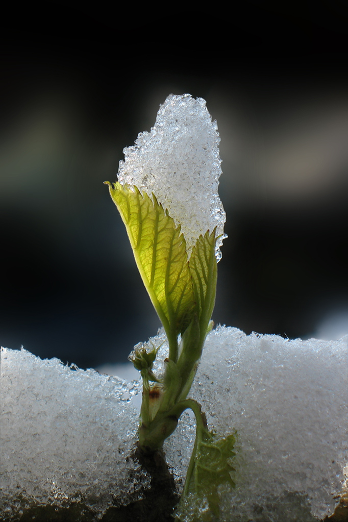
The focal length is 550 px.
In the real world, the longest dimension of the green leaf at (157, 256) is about 1 inch.
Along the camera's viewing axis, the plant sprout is 3 inches out.
